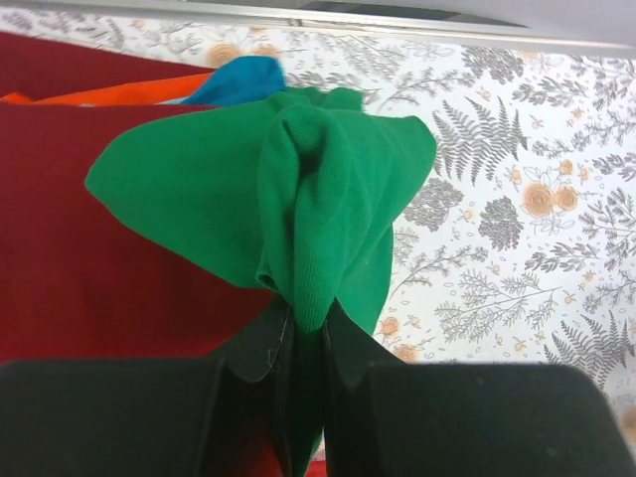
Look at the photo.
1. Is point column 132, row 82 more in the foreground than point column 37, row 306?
no
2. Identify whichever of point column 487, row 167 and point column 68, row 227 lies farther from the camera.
point column 487, row 167
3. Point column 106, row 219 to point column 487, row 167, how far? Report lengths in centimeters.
roughly 39.6 cm
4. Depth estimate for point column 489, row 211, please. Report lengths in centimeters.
roughly 44.9 cm
